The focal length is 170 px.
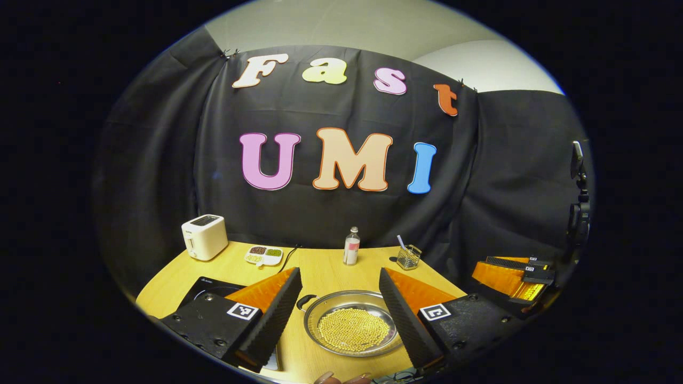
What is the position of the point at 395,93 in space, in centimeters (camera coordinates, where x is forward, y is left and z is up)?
(68.5, -26.5, 58.6)

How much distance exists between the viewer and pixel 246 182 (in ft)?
2.338

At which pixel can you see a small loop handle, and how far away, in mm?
(304, 301), 397 mm

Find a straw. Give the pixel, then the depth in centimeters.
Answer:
[400,241], 68.5 centimeters

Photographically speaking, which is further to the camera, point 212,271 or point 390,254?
point 390,254

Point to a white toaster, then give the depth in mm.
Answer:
(204, 236), 483 mm

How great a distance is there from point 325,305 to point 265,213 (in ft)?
1.868

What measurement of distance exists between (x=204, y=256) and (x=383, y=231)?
33.61 inches

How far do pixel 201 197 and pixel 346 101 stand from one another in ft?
2.992

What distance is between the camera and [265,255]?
62.7cm

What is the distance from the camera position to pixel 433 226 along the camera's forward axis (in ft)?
2.842

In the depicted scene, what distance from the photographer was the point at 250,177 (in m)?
0.707

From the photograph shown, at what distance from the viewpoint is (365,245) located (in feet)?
2.792

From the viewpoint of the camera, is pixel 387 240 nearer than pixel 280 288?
No

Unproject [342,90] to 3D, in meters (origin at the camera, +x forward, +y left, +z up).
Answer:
(0.655, -0.001, 0.560)

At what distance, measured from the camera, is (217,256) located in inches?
21.12

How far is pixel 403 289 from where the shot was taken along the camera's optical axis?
10.6cm

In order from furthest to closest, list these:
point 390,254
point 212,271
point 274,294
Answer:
1. point 390,254
2. point 212,271
3. point 274,294

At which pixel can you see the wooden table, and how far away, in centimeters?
(325,272), 59.5 centimeters

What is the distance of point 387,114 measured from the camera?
71.0cm

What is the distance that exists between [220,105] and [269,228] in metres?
0.783

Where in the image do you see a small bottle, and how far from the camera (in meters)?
(351, 246), 0.646 meters

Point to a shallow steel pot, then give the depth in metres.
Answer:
[352, 322], 0.311 metres
